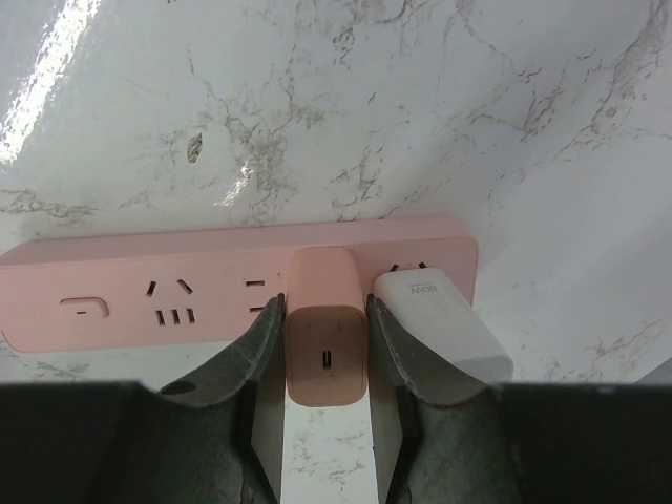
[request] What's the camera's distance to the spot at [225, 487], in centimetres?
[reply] Along the camera's viewing axis, the spot at [225, 487] is 6.1 centimetres out.
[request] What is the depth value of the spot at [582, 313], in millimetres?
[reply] From the lens, the spot at [582, 313] is about 221 millimetres away.
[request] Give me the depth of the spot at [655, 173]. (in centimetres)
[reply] The z-distance from the camera to the spot at [655, 173] is 18.8 centimetres.
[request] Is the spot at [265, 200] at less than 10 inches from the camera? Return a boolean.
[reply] True
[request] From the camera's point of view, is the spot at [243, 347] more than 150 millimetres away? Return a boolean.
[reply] False
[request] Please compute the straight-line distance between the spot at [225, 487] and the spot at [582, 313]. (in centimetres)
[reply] The spot at [225, 487] and the spot at [582, 313] sit about 22.0 centimetres from each other.
